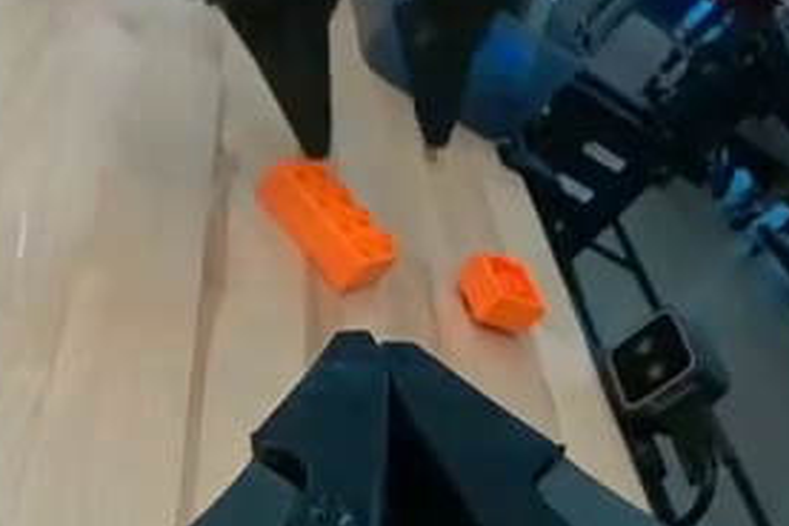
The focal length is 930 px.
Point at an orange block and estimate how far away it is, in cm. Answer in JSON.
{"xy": [350, 250], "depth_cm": 40.9}
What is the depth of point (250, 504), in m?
0.067
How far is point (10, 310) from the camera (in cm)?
29.5
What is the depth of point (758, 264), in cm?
379.3
